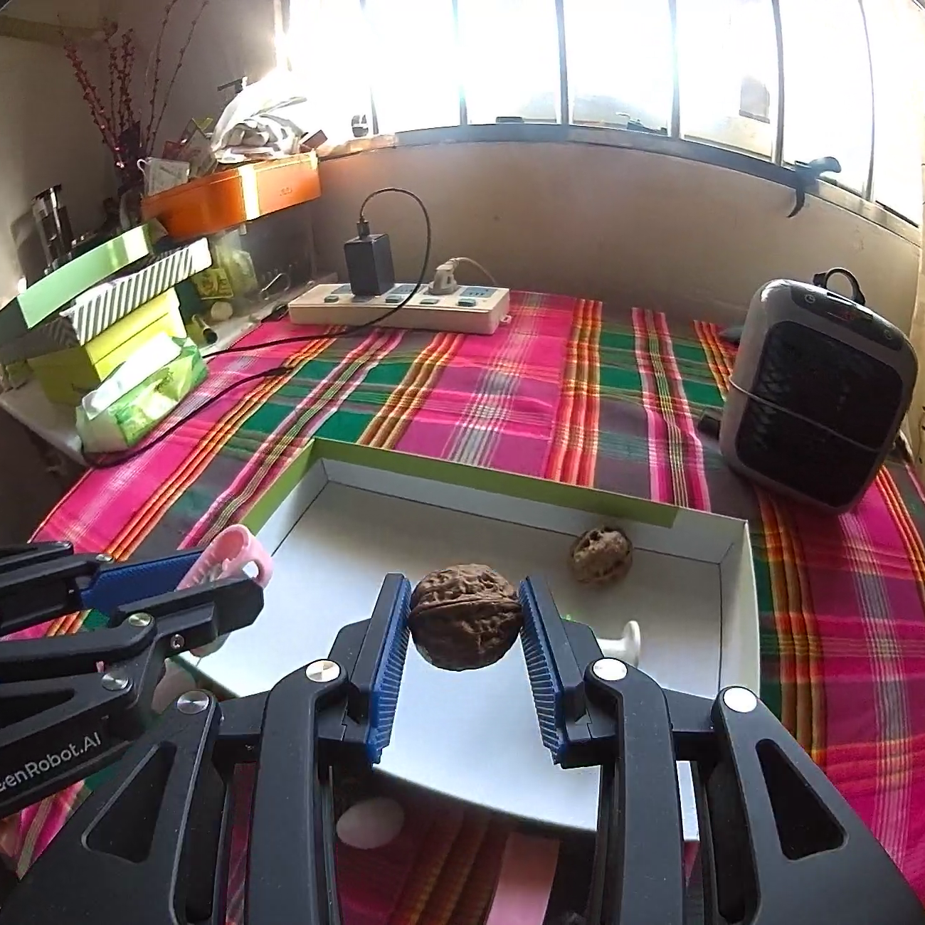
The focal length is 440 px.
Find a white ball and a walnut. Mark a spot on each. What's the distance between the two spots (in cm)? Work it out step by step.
White ball: at (370, 823), depth ≈ 11.0 cm
Walnut: at (464, 621), depth ≈ 10.1 cm
Gap across the image ≈ 8.7 cm
Depth gap = 11.0 − 10.1 = 0.9 cm
Distance = √(gap across the image² + depth gap²) = √(8.7² + 0.9²) = 8.7 cm
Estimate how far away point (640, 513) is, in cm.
19.5
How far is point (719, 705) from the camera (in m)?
0.06
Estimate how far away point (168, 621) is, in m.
0.10
